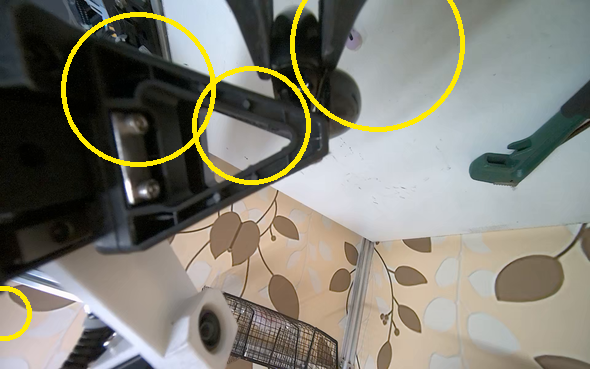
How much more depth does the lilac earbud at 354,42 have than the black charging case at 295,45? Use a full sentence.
Compared with the black charging case at 295,45, the lilac earbud at 354,42 is farther from the lens by 15.0 cm.
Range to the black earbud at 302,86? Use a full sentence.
The distance between the camera and the black earbud at 302,86 comes out to 8.8 cm.
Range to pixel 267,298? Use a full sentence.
From the viewpoint of this photo, pixel 267,298 is 63.4 cm away.
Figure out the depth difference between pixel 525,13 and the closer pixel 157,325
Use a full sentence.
Pixel 525,13 is farther from the camera than pixel 157,325 by 7.8 cm.
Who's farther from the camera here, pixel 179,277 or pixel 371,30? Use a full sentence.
When pixel 179,277 and pixel 371,30 are compared by camera distance, the farther is pixel 371,30.
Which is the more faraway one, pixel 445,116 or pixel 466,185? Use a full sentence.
Ranking pixel 445,116 and pixel 466,185 by depth, the farther comes out as pixel 466,185.
